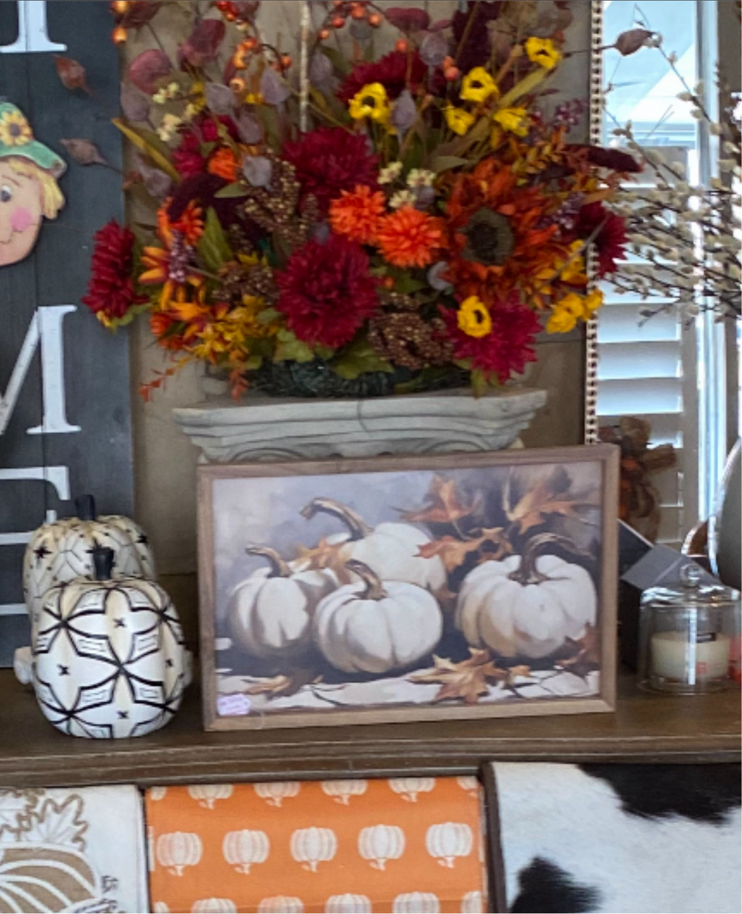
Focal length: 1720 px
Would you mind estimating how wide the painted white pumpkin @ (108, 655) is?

0.13 metres

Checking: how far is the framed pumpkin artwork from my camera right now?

1.58 metres

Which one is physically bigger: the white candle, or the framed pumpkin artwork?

the framed pumpkin artwork

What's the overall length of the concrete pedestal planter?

0.32 metres

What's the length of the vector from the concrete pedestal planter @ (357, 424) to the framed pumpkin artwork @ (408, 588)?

0.16 metres

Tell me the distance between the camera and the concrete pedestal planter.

1.60 metres

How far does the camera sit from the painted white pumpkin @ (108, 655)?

1.52 metres

